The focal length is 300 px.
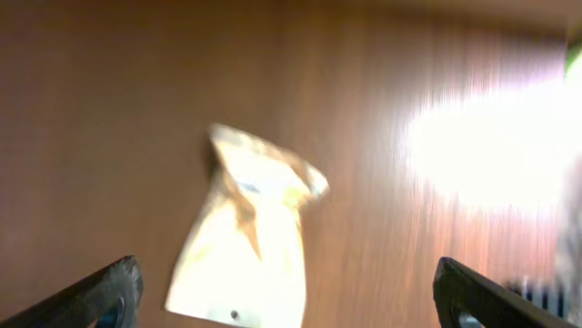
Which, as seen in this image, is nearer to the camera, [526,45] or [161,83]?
[161,83]

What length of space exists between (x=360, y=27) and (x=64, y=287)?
1.568ft

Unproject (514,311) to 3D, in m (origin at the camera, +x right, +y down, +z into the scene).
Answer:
(0.048, 0.031, 0.062)

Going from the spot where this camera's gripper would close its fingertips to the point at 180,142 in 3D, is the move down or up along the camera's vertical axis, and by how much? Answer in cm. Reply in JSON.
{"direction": "up", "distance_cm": 5.9}

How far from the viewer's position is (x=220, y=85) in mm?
363

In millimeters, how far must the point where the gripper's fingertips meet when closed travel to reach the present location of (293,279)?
273

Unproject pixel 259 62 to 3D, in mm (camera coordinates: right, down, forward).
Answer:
(-36, -125, 367)

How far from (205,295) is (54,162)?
9.41 inches

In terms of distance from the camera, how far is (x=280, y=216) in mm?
343

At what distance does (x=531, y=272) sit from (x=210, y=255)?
40.1cm

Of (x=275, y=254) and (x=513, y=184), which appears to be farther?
(x=513, y=184)

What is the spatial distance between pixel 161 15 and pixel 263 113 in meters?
0.176

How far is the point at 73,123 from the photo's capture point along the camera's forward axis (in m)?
0.352

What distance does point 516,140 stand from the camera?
1.243ft

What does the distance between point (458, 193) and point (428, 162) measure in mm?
55

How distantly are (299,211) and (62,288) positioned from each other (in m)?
0.292

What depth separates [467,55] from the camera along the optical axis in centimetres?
38.2

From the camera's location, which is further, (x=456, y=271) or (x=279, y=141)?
(x=279, y=141)

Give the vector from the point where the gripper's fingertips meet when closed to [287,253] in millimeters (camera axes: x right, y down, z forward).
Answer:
(0, 72, 253)

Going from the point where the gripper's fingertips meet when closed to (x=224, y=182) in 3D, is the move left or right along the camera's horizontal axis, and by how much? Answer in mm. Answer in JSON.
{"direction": "left", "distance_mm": 75}

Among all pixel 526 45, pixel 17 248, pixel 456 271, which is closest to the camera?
pixel 456 271

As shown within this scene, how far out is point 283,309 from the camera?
343 mm

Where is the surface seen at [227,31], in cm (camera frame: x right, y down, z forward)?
(-7.6, -16.4, 36.7)

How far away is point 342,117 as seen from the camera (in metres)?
0.369

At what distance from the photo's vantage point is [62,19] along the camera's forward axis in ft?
1.174

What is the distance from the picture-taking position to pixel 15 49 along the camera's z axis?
353 millimetres

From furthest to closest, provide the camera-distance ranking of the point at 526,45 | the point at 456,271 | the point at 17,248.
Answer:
the point at 526,45 → the point at 17,248 → the point at 456,271
